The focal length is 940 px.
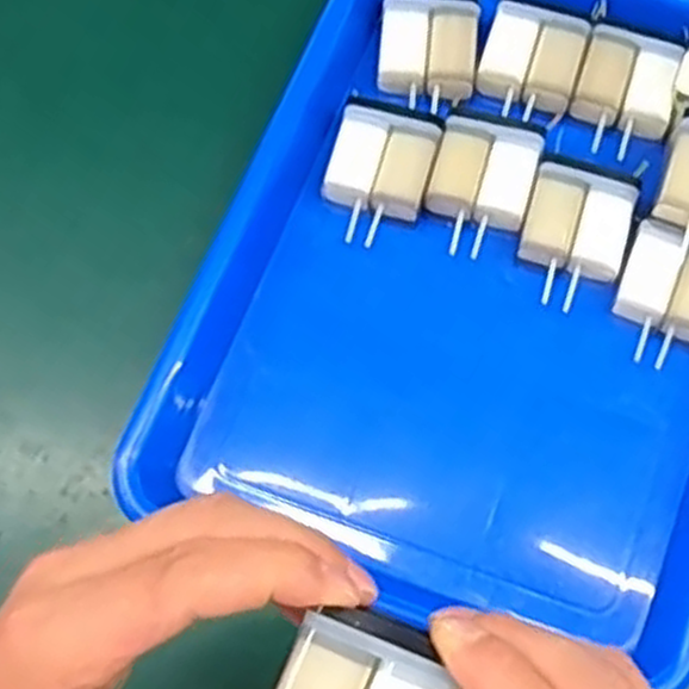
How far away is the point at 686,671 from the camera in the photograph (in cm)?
35.2

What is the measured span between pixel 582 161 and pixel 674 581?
195mm

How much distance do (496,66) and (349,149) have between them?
0.270ft

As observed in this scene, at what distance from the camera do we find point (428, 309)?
1.406 ft

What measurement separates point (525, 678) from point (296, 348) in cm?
22.2

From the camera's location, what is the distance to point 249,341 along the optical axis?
0.427 meters

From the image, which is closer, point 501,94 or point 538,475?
point 538,475

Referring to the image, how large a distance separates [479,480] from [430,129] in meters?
0.165

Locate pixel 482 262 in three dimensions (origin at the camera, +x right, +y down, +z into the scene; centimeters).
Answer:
(6.5, -3.7, 42.8)

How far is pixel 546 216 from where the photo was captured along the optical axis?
0.421 m

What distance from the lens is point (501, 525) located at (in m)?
0.401

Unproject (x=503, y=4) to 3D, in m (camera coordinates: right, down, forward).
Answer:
(0.080, -0.167, 0.460)

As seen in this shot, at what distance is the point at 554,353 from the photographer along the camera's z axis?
417 millimetres

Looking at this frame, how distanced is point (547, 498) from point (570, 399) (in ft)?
0.150

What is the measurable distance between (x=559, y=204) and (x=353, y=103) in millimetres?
108

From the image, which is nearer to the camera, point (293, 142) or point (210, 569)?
point (210, 569)

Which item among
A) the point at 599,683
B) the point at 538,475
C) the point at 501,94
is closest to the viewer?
the point at 599,683

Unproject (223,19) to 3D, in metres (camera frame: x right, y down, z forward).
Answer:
(-0.064, -0.180, 0.536)

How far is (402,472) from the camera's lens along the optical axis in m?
0.412

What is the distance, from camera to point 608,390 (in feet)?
1.346

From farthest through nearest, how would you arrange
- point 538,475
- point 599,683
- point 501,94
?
point 501,94 > point 538,475 > point 599,683

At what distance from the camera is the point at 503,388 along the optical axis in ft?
1.368
